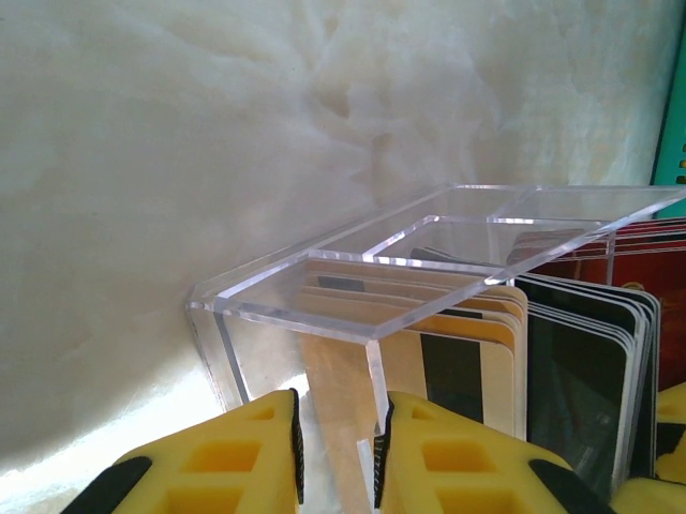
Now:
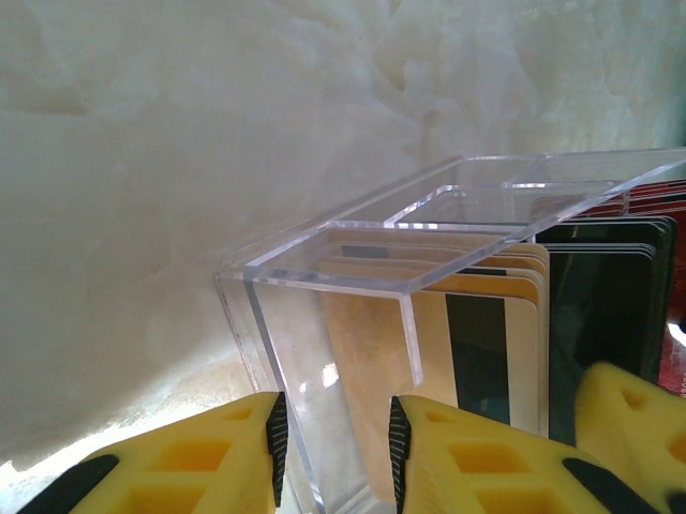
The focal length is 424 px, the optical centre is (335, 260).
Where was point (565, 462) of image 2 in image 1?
on the gripper
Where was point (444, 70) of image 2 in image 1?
[392, 90]
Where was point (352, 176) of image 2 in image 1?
[295, 215]
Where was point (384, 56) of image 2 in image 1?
[322, 84]
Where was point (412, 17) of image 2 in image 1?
[351, 39]
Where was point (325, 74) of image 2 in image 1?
[255, 112]
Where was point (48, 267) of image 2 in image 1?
out of view
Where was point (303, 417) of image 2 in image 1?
hidden
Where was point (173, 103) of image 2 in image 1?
[76, 166]
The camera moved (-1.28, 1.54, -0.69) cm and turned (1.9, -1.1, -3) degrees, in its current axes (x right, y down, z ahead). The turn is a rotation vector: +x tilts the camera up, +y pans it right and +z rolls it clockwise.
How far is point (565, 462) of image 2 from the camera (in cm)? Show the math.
In image 1: it moves with the camera, so can't triangulate
Depth by eye ≈ 6.2 cm
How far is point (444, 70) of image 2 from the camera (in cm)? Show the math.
In image 1: (392, 90)
Lens distortion: small
With the camera's turn undone = (392, 90) rotated by (-1.9, 1.1, 3) degrees = (408, 109)
Shift in y = 109 - 70 = 39 px
Pixels from centre = 109 - 260 = -151 px
Depth = (focal length × move down - pixels from centre × move ahead) / shift = (424 × 1.54 - (-151) × (-0.69)) / 39 = (652.96 - 104.19) / 39 = 548.77 / 39 = 14.1 cm
